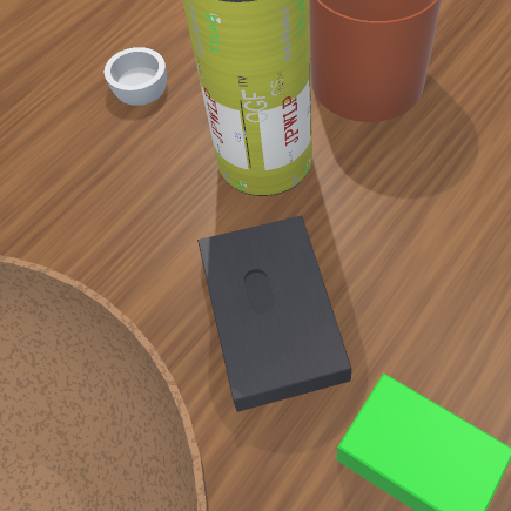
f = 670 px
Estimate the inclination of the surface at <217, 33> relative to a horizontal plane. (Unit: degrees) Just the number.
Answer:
90
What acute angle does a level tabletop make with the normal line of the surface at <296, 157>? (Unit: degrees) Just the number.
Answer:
0
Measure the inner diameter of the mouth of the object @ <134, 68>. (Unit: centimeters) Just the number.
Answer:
2.8
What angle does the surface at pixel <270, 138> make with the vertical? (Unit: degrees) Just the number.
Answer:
0
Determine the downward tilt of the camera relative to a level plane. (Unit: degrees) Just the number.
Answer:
59
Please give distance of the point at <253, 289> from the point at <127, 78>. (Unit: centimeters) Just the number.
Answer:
17.4
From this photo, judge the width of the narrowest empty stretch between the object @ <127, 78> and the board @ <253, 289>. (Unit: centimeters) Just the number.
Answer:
11.2
